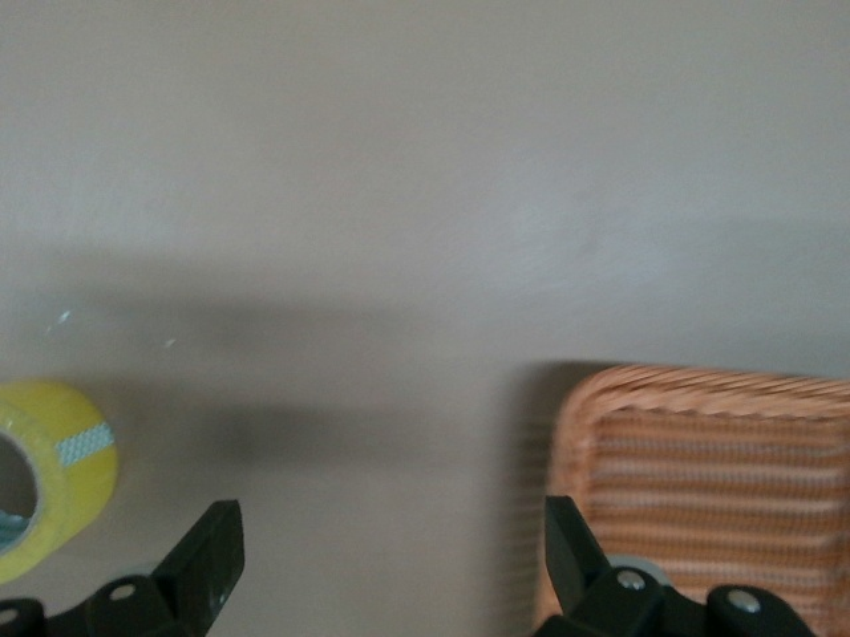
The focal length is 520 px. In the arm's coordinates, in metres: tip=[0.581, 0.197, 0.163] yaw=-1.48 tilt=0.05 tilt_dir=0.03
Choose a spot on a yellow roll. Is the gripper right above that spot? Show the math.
Yellow roll: pixel (51, 424)
Where the gripper would land: (407, 400)
Error right in the image ≈ -0.194 m
Error up in the image ≈ 0.000 m
Image right, in the arm's axes = (cos(yaw), sin(yaw)) = (cos(-1.48), sin(-1.48)) = (0.091, -0.996)
Image up, in the arm's axes = (-sin(yaw), cos(yaw)) = (0.996, 0.091)
Move = error right × image right + error up × image up = -0.194 × (0.091, -0.996) + 0.000 × (0.996, 0.091) = (-0.018, 0.193) m
Target = tip + move = (0.581, 0.197) + (-0.018, 0.193) = (0.563, 0.390) m
Length of the move = √((-0.018)² + 0.193²) = 0.194 m
Lined up (within 0.02 m)? 0.194 ≥ 0.02, so no
